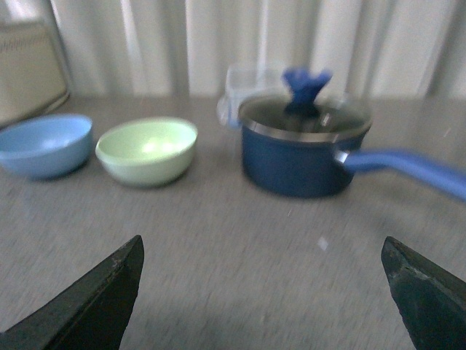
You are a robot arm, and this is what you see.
- Using camera axes x forward, y left, z up, what displacement in inches would take the gripper's fingertips to the long blue handle?
= 6.6, -5.7, 1.5
